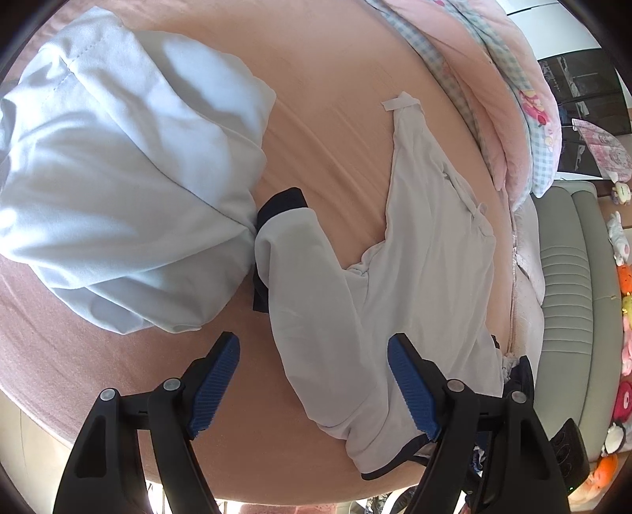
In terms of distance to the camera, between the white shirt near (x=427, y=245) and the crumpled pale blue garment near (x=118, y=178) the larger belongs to the white shirt.
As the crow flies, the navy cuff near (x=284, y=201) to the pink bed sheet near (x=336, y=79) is twenty-three centimetres.
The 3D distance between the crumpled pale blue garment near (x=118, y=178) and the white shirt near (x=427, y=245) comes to twenty-five centimetres.
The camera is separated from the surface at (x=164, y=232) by eight centimetres.
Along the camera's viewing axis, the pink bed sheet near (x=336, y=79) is twenty-two centimetres out.
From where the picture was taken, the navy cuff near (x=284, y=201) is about eleven centimetres away.
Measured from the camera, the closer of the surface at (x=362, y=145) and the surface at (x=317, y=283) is the surface at (x=317, y=283).
